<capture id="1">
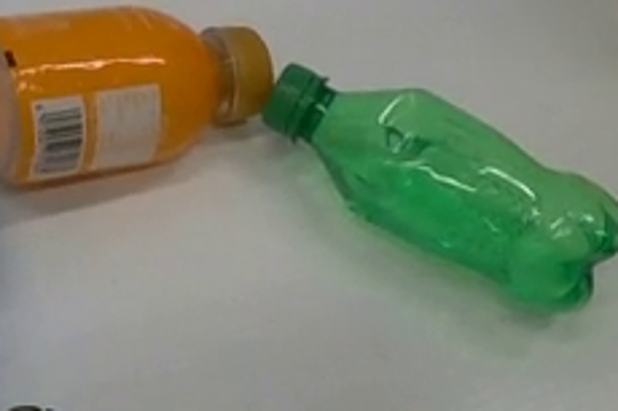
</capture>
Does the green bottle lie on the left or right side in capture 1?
Right
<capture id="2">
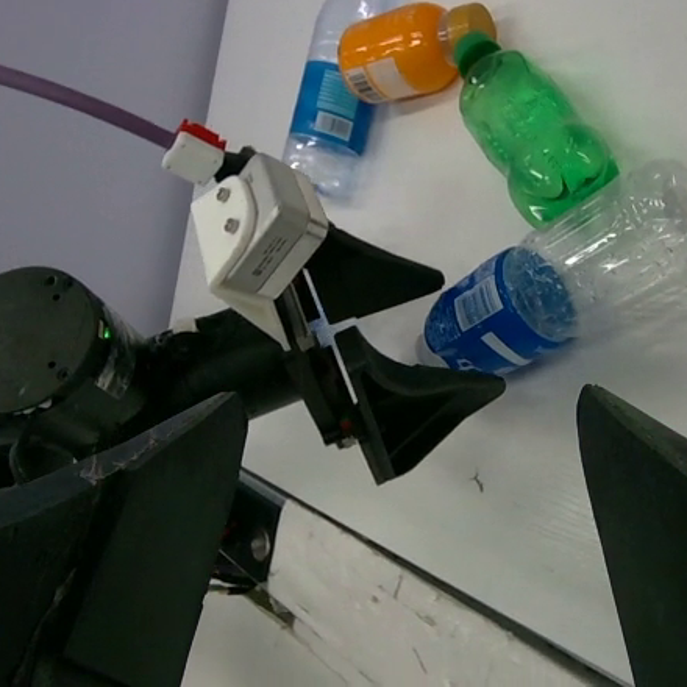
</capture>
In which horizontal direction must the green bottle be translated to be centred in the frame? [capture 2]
Left
